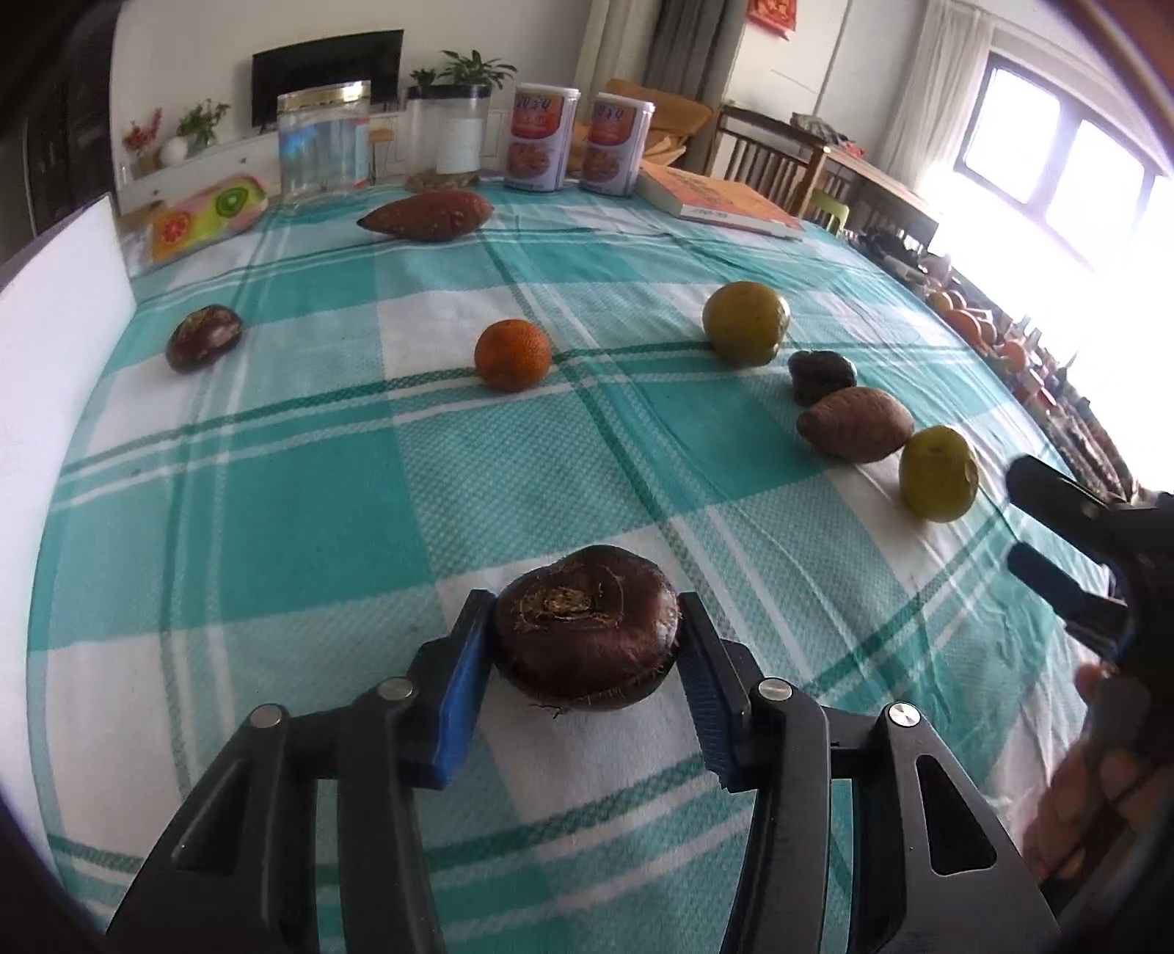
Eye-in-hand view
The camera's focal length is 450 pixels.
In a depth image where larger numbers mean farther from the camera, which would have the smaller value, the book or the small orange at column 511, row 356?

the small orange

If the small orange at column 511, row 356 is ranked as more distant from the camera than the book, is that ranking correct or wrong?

wrong

